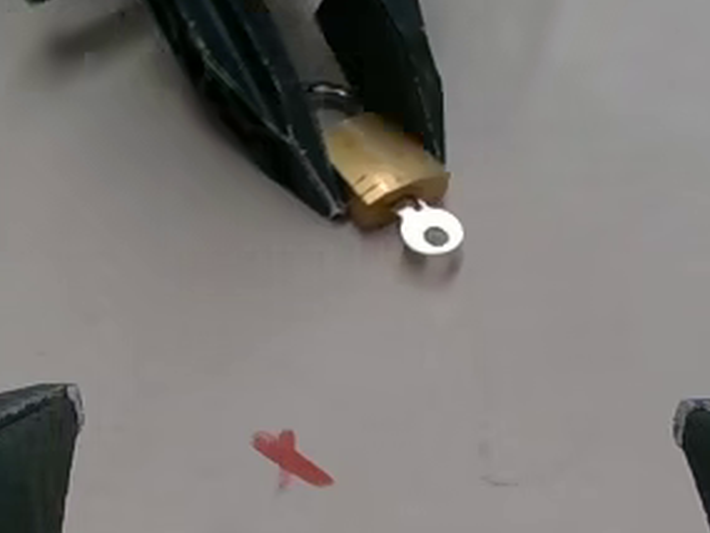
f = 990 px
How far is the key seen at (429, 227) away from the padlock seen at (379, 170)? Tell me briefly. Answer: Close to 1.6 centimeters.
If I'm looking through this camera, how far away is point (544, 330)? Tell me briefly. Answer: It's roughly 19.8 centimeters from the lens.
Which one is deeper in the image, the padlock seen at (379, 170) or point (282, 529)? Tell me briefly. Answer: The more distant is the padlock seen at (379, 170).
